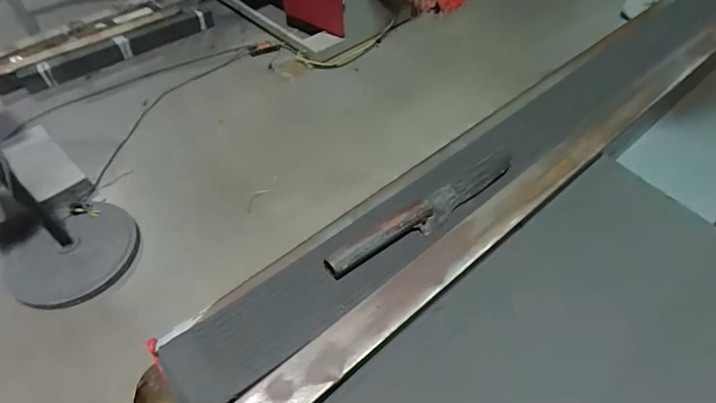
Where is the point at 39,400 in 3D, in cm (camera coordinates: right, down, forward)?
(-88.6, 55.4, 119.8)

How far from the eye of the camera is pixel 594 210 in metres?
0.46

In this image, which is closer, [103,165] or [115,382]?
[115,382]

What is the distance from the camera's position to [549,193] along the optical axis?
0.45m

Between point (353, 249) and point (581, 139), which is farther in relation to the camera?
point (581, 139)

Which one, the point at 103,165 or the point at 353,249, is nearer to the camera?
the point at 353,249

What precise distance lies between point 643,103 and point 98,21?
6.847 feet

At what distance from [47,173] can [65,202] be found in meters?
0.17

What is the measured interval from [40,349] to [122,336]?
0.21m

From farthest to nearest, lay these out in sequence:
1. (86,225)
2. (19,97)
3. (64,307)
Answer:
(19,97), (86,225), (64,307)

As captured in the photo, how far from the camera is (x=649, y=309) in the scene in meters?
0.47

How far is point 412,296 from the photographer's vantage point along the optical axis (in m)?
0.36

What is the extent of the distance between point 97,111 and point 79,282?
2.351 feet

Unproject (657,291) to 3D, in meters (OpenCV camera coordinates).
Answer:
(0.325, 0.098, 0.467)

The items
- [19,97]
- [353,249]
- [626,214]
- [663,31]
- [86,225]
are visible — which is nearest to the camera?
[353,249]

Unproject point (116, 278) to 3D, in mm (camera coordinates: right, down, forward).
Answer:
(-763, 245, 1361)

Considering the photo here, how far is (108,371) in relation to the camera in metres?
1.27

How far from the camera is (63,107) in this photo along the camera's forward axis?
1641mm

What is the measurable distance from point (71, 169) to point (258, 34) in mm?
1096

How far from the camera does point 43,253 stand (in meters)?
1.36

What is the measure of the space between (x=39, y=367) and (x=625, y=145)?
1530mm

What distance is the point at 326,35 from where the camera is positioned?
183.4 cm

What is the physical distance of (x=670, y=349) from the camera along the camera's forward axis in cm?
47.5
